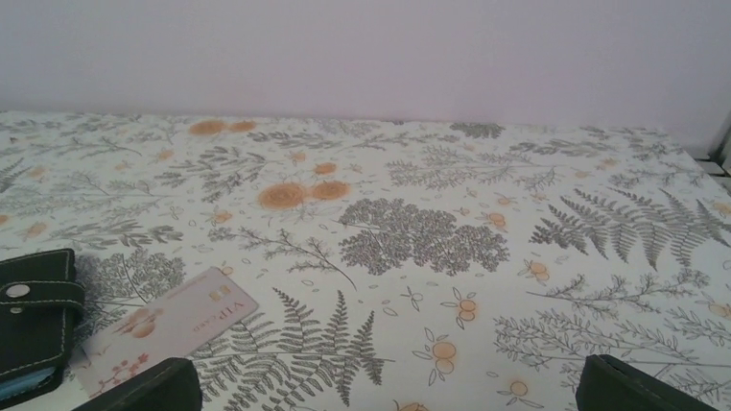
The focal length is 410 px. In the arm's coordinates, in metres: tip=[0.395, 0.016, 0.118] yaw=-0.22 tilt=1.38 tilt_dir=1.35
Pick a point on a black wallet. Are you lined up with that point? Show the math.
Black wallet: pixel (30, 297)
Where the gripper would land if lowered vertically: below the picture
Gap right in the picture ≈ -0.205 m
Gap up in the picture ≈ 0.101 m
Picture right, in the arm's axes = (cos(yaw), sin(yaw)) = (cos(-0.22), sin(-0.22)) = (0.976, -0.218)
Picture up, in the arm's axes = (-sin(yaw), cos(yaw)) = (0.218, 0.976)
Move = gap right * picture right + gap up * picture up = -0.205 * (0.976, -0.218) + 0.101 * (0.218, 0.976) = (-0.178, 0.143) m
New position = tip + move = (0.395, 0.016) + (-0.178, 0.143) = (0.217, 0.159) m
Length of the move = sqrt((-0.178)^2 + 0.143^2) = 0.228 m
Lined up (within 0.02 m)? 0.228 >= 0.02, so no
